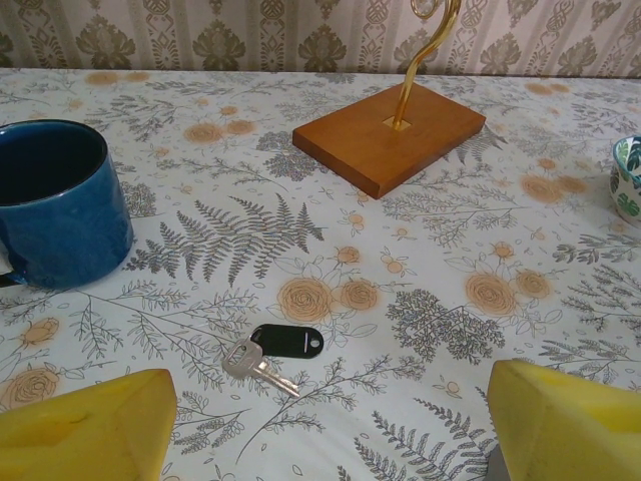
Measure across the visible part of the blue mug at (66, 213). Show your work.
Physical size ≈ 11.5 cm
Opposite edges: (66, 120), (66, 288)
Size in the image = 288 - 120 = 168 px
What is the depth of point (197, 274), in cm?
29.5
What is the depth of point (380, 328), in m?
0.278
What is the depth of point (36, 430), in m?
0.071
